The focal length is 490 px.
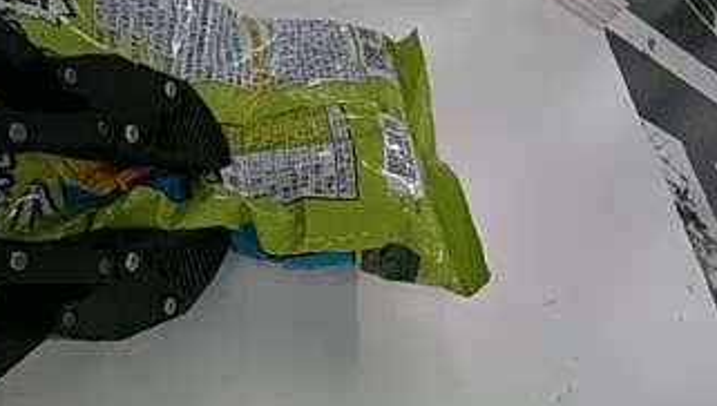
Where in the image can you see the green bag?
(313, 97)

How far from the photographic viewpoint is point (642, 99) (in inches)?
109.21

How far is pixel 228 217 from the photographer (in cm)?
19.0

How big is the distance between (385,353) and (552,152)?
25.3 centimetres

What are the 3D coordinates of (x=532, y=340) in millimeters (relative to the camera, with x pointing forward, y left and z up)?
(278, -101, -80)

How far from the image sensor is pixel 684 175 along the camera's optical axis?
2534mm

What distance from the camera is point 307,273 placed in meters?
0.231

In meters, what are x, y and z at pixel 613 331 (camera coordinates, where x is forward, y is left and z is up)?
(0.319, -0.171, -0.087)

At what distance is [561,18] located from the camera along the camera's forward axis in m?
0.575

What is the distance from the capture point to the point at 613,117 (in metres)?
0.500

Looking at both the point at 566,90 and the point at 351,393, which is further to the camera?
the point at 566,90

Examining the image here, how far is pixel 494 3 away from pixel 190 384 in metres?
0.467

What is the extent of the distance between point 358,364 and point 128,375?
0.093m

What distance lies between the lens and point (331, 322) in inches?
8.83

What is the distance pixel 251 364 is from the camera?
19.8 cm

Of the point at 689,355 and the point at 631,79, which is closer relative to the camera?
the point at 689,355

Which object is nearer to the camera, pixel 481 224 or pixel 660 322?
pixel 481 224

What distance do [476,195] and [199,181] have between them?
0.186 metres
